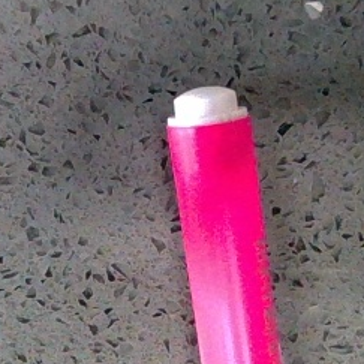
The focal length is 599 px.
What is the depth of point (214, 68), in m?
0.116
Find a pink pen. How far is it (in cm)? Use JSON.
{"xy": [228, 276], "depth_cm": 10.7}
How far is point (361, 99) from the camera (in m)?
0.114
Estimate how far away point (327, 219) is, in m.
0.116
